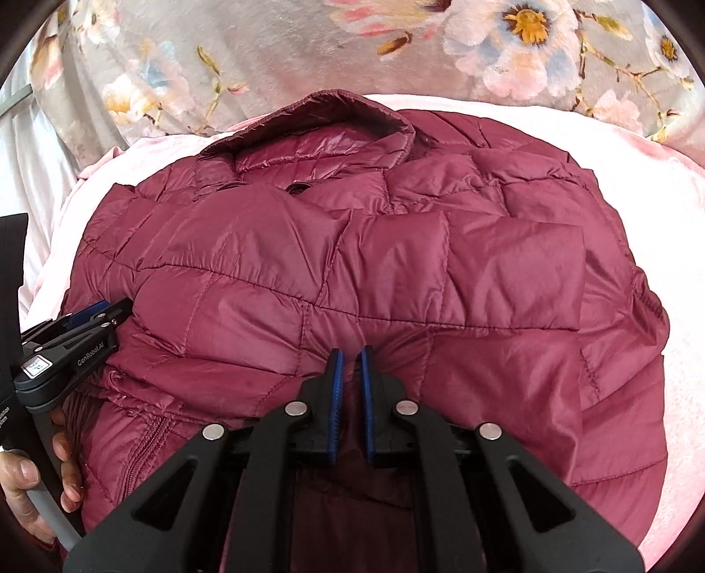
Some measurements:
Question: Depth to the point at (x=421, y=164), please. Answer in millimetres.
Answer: It's roughly 169 mm from the lens.

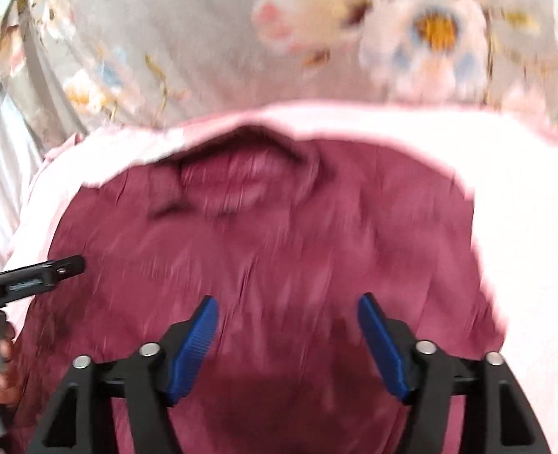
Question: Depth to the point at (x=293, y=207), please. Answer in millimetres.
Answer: It's roughly 236 mm from the lens.

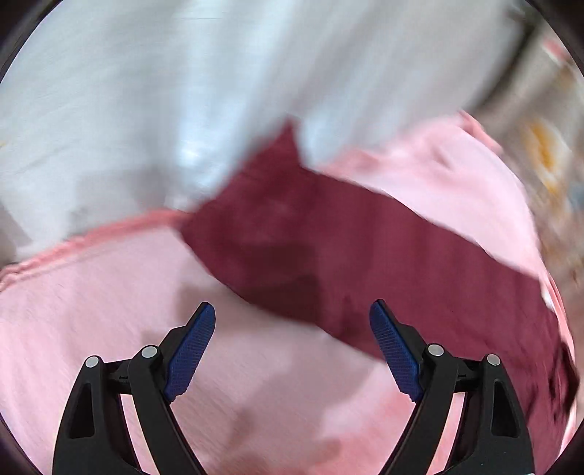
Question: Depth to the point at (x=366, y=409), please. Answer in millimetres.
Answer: It's roughly 112 mm from the lens.

